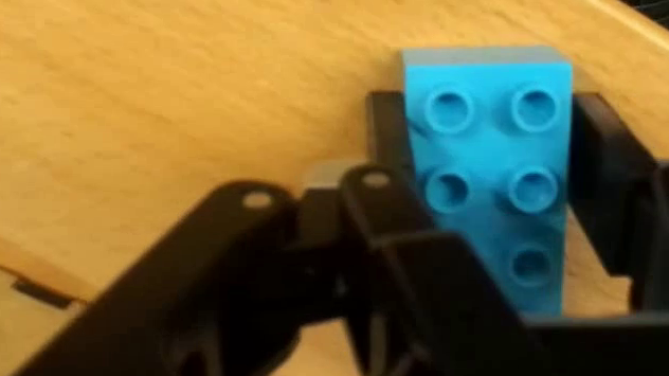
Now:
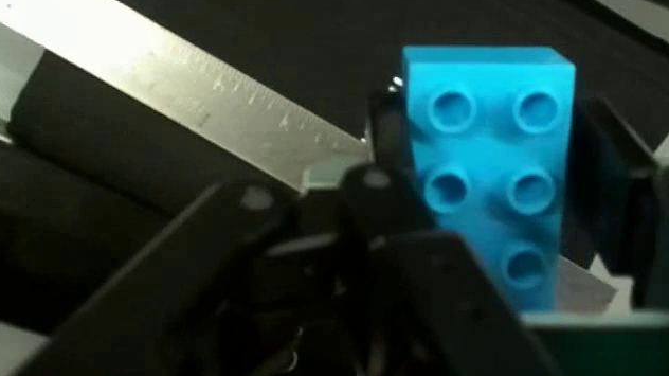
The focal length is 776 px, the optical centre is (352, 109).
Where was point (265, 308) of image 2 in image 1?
on the gripper
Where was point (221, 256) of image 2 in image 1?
on the gripper
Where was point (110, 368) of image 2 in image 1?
on the gripper
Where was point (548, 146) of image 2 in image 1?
moved
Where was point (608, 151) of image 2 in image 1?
on the gripper
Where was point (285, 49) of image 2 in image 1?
out of view
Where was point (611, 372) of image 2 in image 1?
on the gripper
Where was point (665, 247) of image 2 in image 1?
on the gripper
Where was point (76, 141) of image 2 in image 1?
out of view
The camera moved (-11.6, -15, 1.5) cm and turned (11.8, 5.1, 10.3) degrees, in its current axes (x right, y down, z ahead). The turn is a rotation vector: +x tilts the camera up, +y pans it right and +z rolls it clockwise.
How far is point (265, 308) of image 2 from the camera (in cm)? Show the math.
Match in image 1: it moves with the camera, so can't triangulate
Depth by eye ~ 11.7 cm
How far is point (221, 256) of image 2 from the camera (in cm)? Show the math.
Match in image 1: it moves with the camera, so can't triangulate
Depth by eye ~ 10.4 cm
